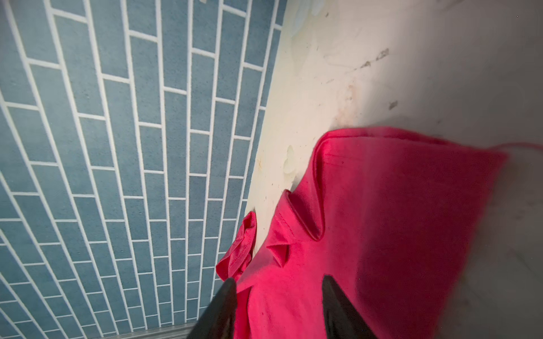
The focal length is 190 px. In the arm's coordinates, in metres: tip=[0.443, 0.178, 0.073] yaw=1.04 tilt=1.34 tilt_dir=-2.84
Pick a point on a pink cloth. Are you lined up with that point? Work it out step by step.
Pink cloth: at (374, 223)
Going straight down, the gripper lands at: (352, 276)
Gap right in the image ~ 0.020 m
Gap up in the image ~ 0.028 m
Image right, in the arm's axes = (cos(yaw), sin(yaw)) = (cos(1.04), sin(1.04)) = (0.506, 0.862)
Image up, in the arm's axes = (-sin(yaw), cos(yaw)) = (-0.862, 0.506)
Move = gap right * image right + gap up * image up = 0.020 * (0.506, 0.862) + 0.028 * (-0.862, 0.506) = (-0.014, 0.031) m
Target = tip + move = (0.443, 0.178) + (-0.014, 0.031) = (0.429, 0.209) m
Distance to move = sqrt((-0.014)**2 + 0.031**2) = 0.034 m
Lined up (within 0.02 m)? 0.034 >= 0.02, so no
